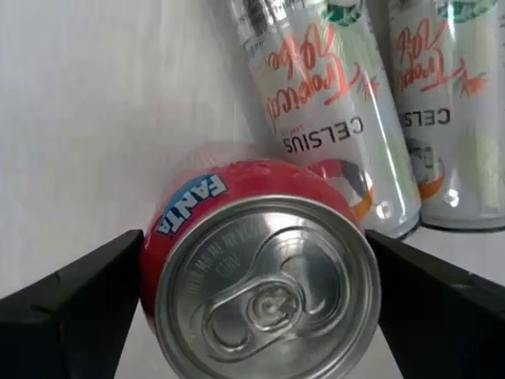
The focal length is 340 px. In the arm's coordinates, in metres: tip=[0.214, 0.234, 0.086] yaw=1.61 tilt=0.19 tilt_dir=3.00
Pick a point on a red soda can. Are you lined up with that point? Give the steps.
Red soda can: at (261, 278)
Spot straight below the gripper: (255, 248)
Gap right in the picture ≈ -0.003 m
Gap up in the picture ≈ 0.003 m
Picture right, in the arm's axes = (cos(yaw), sin(yaw)) = (cos(1.61), sin(1.61)) = (-0.039, 0.999)
Picture up, in the arm's axes = (-sin(yaw), cos(yaw)) = (-0.999, -0.039)
Move = gap right × picture right + gap up × picture up = -0.003 × (-0.039, 0.999) + 0.003 × (-0.999, -0.039) = (-0.003, -0.003) m
New position = tip + move = (0.214, 0.234) + (-0.003, -0.003) = (0.211, 0.231) m
Distance to move = √((-0.003)² + (-0.003)²) = 0.004 m
Lined up (within 0.02 m)? 0.004 < 0.02, so yes
